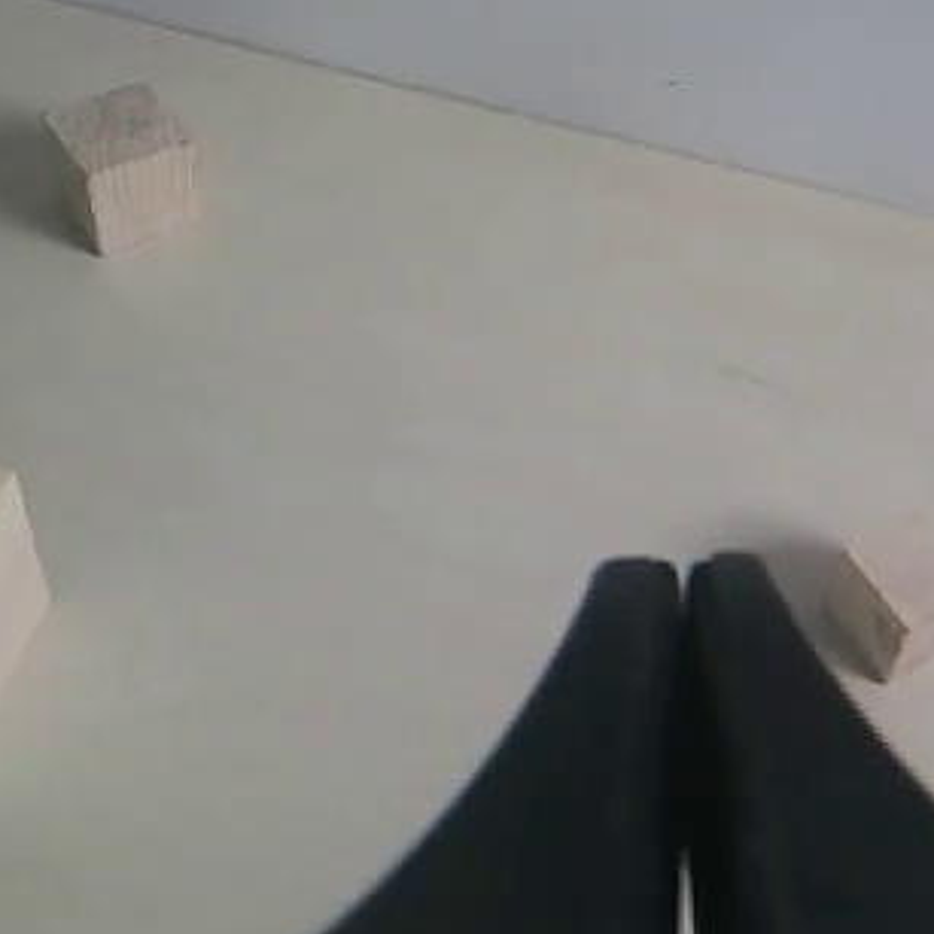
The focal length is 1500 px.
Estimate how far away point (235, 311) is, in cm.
67.2
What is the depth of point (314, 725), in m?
0.535
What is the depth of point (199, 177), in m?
0.733
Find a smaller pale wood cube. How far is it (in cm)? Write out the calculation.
Location: (126, 144)
Edges: (104, 97), (154, 234)
Size in the image = √((154 - 104)² + (234 - 97)²) = 146 px
Physical size ≈ 6.6 cm
Depth = focal length × physical size / size in the image = 1500 × 6.6 / 146 = 67.8 cm
